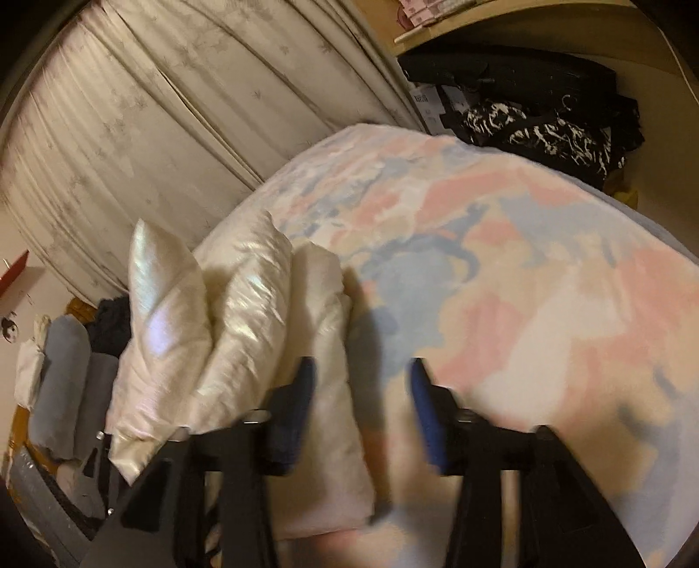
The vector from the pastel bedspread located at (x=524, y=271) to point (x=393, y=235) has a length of one hundred ninety-nine millimetres.
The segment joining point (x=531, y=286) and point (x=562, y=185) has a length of one hundred sixty-eight millimetres.
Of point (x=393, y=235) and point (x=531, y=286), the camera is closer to point (x=531, y=286).
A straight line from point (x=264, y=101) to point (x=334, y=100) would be three hundred ninety-six millimetres long.
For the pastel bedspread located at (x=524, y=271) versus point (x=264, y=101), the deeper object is point (x=264, y=101).
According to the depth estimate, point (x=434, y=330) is two hundred forty-two millimetres from the camera.
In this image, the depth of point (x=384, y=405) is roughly two hundred twenty millimetres.
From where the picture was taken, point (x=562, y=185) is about two hundred forty-three millimetres away.
